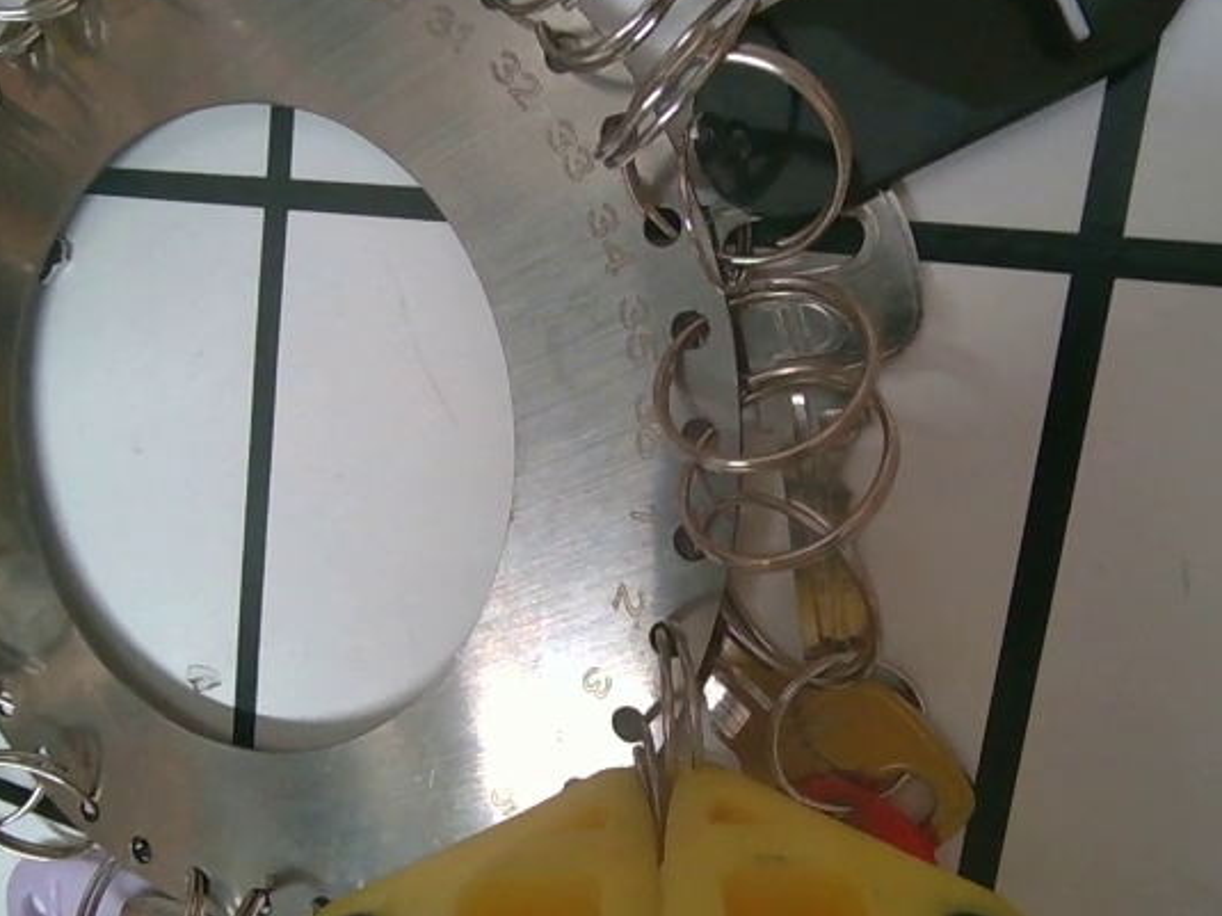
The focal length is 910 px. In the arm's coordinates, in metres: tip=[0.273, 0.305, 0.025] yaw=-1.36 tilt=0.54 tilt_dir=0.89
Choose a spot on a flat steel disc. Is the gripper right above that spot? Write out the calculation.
Flat steel disc: at (528, 592)
Going straight down, the gripper lands at: (693, 782)
Error right in the picture ≈ -0.022 m
Error up in the picture ≈ 0.021 m
Picture right, in the arm's axes = (cos(yaw), sin(yaw)) = (cos(-1.36), sin(-1.36)) = (0.209, -0.978)
Picture up, in the arm's axes = (-sin(yaw), cos(yaw)) = (0.978, 0.209)
Move = error right × picture right + error up × picture up = -0.022 × (0.209, -0.978) + 0.021 × (0.978, 0.209) = (0.016, 0.026) m
Goal = tip + move = (0.273, 0.305) + (0.016, 0.026) = (0.289, 0.331) m
Length of the move = √(0.016² + 0.026²) = 0.031 m
Lined up (within 0.02 m)? 0.031 ≥ 0.02, so no
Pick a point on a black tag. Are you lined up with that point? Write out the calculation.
Black tag: at (939, 33)
Going straight down, the gripper lands at: (693, 782)
Error right in the picture ≈ 0.027 m
Error up in the picture ≈ 0.079 m
Picture right, in the arm's axes = (cos(yaw), sin(yaw)) = (cos(-1.36), sin(-1.36)) = (0.209, -0.978)
Picture up, in the arm's axes = (-sin(yaw), cos(yaw)) = (0.978, 0.209)
Move = error right × picture right + error up × picture up = 0.027 × (0.209, -0.978) + 0.079 × (0.978, 0.209) = (0.083, -0.010) m
Goal = tip + move = (0.273, 0.305) + (0.083, -0.010) = (0.356, 0.295) m
Length of the move = √(0.083² + (-0.010)²) = 0.084 m
Lined up (within 0.02 m)? 0.084 ≥ 0.02, so no
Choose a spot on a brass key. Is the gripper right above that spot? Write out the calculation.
Brass key: at (848, 729)
Going straight down, the gripper lands at: (693, 782)
Error right in the picture ≈ 0.017 m
Error up in the picture ≈ 0.008 m
Picture right, in the arm's axes = (cos(yaw), sin(yaw)) = (cos(-1.36), sin(-1.36)) = (0.209, -0.978)
Picture up, in the arm's axes = (-sin(yaw), cos(yaw)) = (0.978, 0.209)
Move = error right × picture right + error up × picture up = 0.017 × (0.209, -0.978) + 0.008 × (0.978, 0.209) = (0.011, -0.015) m
Goal = tip + move = (0.273, 0.305) + (0.011, -0.015) = (0.284, 0.290) m
Length of the move = √(0.011² + (-0.015)²) = 0.019 m
Lined up (within 0.02 m)? 0.019 < 0.02, so yes
